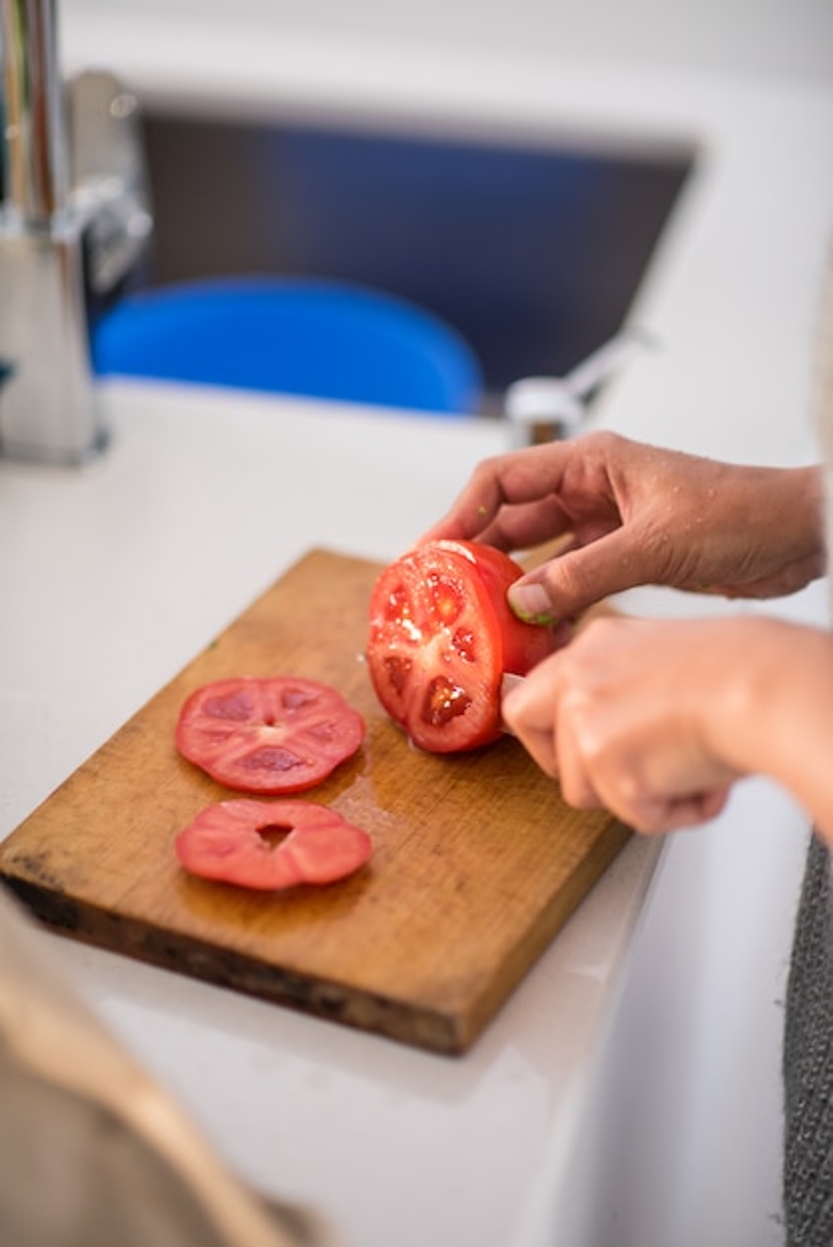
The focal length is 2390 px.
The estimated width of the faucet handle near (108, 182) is 0.04 meters.
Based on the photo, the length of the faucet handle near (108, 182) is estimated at 0.12 meters.
